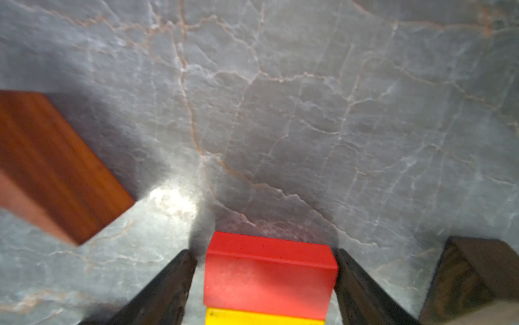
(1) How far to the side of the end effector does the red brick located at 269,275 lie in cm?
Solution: right 0.4cm
